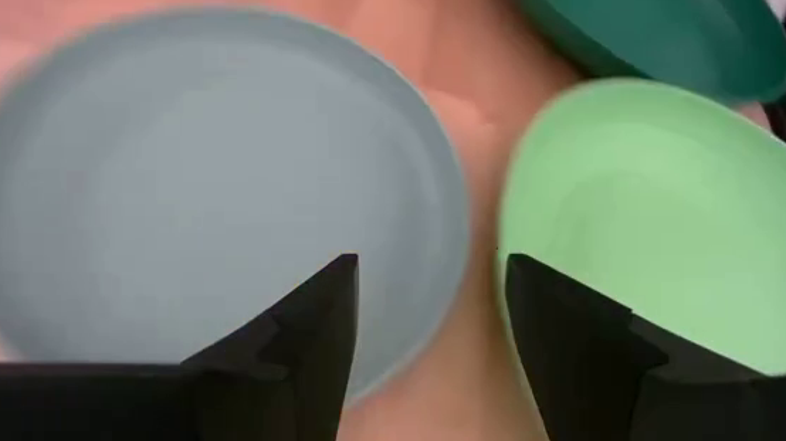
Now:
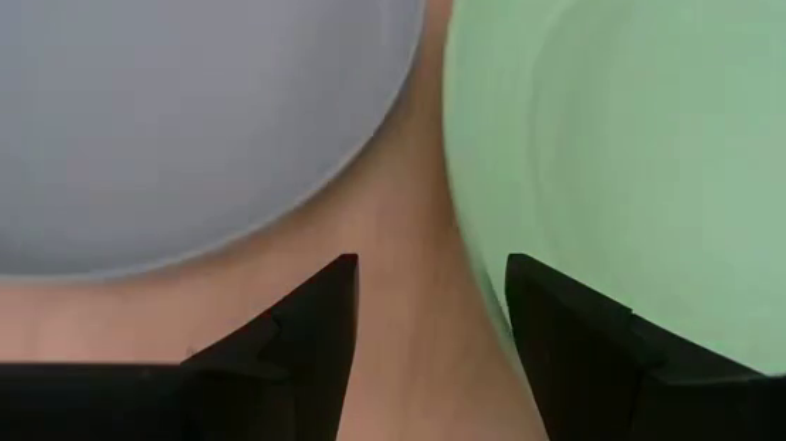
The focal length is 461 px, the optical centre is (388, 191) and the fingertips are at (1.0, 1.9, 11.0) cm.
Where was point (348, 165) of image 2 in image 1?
[422, 351]
